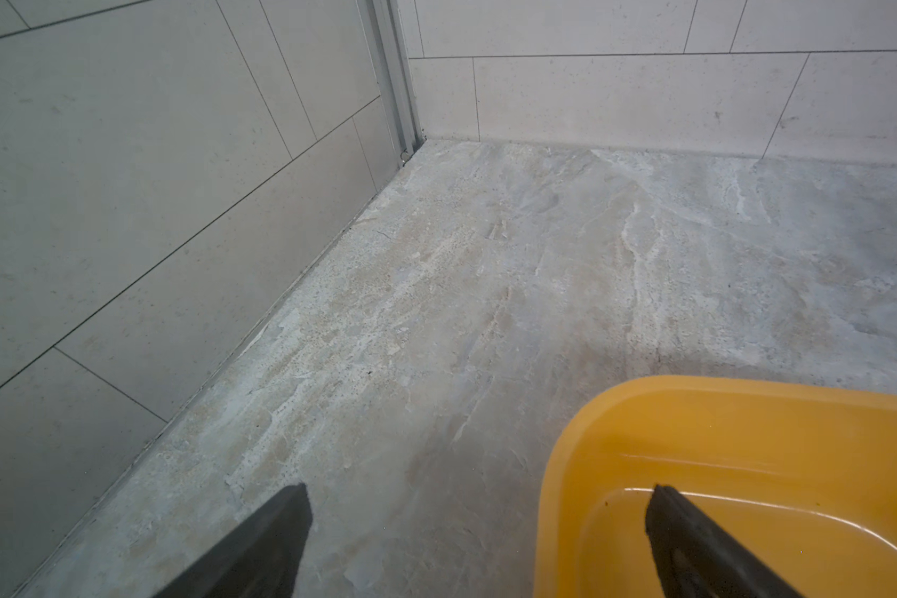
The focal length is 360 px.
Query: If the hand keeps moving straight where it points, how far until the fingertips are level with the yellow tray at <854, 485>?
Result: 0.037 metres
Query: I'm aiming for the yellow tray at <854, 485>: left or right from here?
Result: right
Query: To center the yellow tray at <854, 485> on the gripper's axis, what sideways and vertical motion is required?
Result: right: 0.159 metres and down: 0.043 metres
